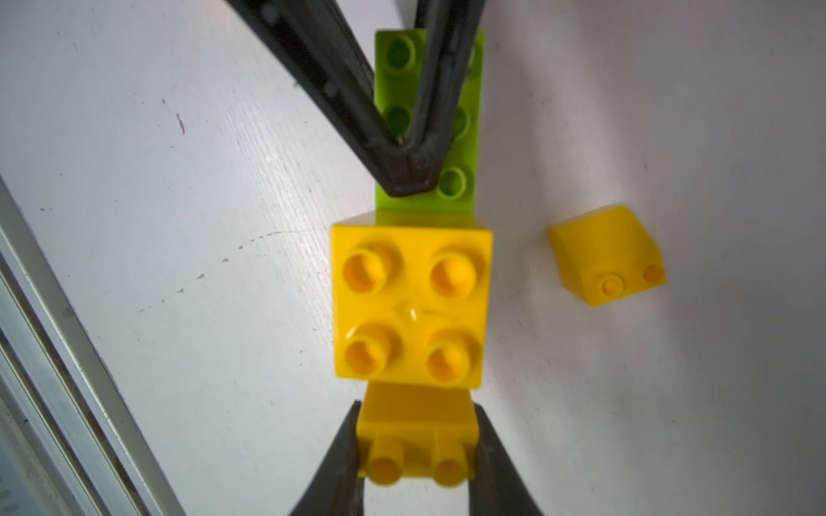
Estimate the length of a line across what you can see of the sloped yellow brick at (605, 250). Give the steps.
Physical size ≈ 4.0 cm
Endpoints: (593, 211), (621, 298)
Apparent size = √((621 − 593)² + (298 − 211)²) = 91 px
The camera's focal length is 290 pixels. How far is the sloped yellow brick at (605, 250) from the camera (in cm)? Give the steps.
Depth = focal length × physical size ÷ apparent size = 290 × 4.0 ÷ 91 = 12.7 cm
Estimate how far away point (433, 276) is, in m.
0.063
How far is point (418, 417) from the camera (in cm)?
7.7
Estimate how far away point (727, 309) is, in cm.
14.7
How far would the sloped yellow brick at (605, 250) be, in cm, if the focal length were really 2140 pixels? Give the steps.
Depth = focal length × physical size ÷ apparent size = 2140 × 4.0 ÷ 91 = 94.1 cm
